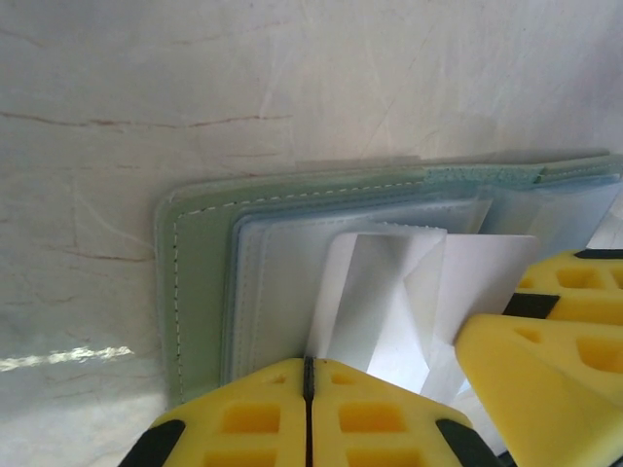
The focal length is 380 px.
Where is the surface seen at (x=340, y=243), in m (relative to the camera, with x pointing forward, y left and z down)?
(0.079, -0.007, 0.002)

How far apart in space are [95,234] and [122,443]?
0.194 ft

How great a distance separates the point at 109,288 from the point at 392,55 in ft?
0.214

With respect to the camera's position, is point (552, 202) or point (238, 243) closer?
point (238, 243)

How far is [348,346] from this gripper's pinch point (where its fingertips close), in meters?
0.012

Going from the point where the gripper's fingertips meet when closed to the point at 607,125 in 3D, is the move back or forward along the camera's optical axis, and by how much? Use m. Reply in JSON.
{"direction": "forward", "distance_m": 0.028}

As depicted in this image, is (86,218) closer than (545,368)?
Yes

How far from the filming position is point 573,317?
3.80 inches

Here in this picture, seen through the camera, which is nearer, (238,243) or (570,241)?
(238,243)

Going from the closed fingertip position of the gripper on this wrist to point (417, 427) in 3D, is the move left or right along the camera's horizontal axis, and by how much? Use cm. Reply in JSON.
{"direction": "right", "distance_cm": 1.7}

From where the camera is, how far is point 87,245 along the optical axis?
0.198 ft

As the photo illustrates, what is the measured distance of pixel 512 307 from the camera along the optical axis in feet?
0.334

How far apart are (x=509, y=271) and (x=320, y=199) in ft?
0.176

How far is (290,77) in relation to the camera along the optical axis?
0.202 feet

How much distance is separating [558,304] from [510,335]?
2.0cm

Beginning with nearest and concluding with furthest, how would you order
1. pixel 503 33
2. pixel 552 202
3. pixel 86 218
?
1. pixel 86 218
2. pixel 503 33
3. pixel 552 202

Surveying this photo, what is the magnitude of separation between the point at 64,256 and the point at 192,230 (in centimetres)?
2.0

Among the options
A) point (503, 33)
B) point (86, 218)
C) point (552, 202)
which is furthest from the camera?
point (552, 202)

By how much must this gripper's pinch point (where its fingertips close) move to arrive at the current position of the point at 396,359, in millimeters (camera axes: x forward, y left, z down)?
(11, -24, -1)

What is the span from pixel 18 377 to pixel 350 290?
0.065m

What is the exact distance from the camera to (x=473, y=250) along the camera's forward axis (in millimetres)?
89

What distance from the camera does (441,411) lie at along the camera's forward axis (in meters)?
0.064

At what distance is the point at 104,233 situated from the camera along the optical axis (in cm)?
6.1

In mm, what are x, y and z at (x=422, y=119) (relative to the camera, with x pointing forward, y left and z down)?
(81, -25, -25)

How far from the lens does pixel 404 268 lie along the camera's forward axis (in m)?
0.088

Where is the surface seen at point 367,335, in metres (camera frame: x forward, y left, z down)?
(0.094, -0.015, 0.025)

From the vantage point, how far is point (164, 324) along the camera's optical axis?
75 millimetres
